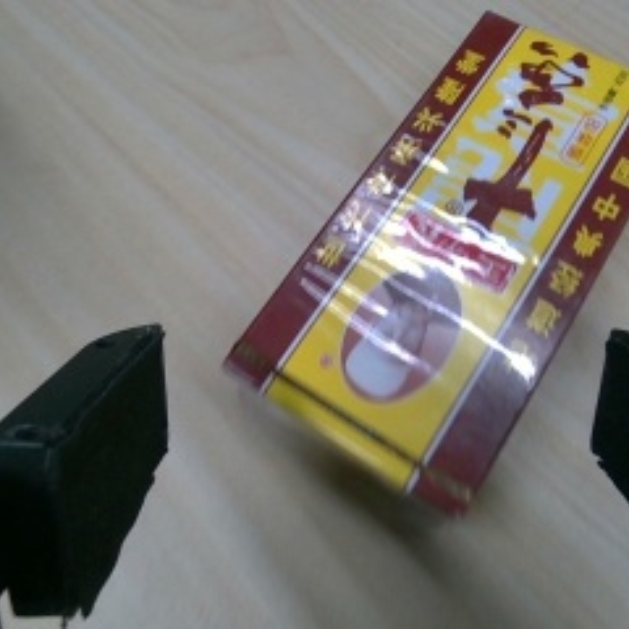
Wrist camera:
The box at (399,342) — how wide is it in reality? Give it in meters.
Something like 0.058 m.

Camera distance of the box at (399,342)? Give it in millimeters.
The camera is 124 mm from the box at (399,342).

